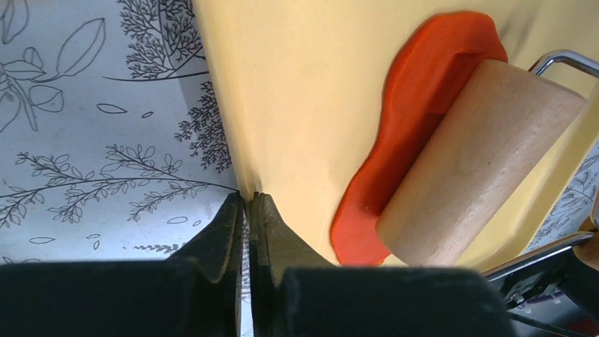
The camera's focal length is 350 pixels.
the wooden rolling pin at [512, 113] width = 41 millimetres.
